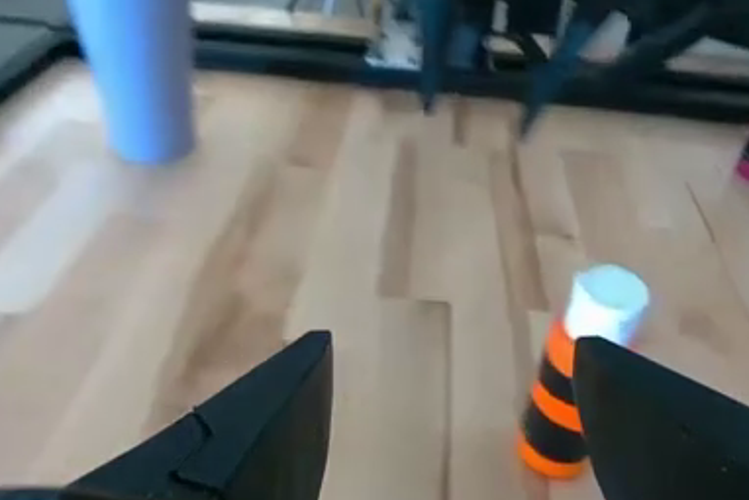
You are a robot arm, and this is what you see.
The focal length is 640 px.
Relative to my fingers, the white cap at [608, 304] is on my right.
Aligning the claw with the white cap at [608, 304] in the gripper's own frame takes 0.064 m to the right and 0.039 m down.
